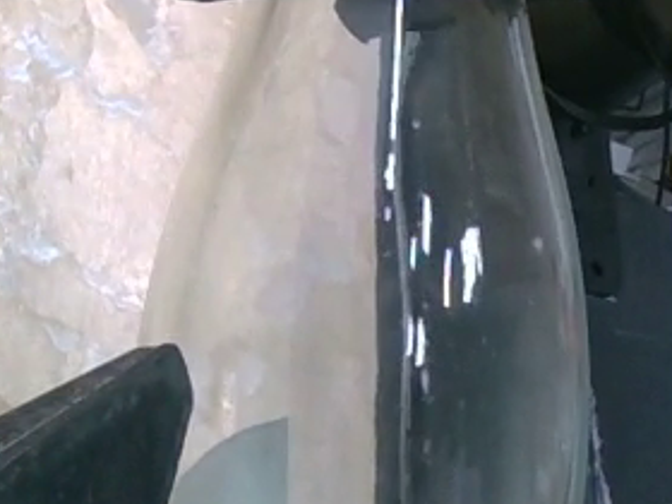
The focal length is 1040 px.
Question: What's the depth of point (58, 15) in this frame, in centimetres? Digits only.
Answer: 34.2

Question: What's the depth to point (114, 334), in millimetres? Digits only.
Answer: 315

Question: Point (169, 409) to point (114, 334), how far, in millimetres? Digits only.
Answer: 170

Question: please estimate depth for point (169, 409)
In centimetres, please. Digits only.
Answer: 15.0

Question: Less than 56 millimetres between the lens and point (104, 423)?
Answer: no

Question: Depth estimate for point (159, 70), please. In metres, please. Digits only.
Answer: 0.354

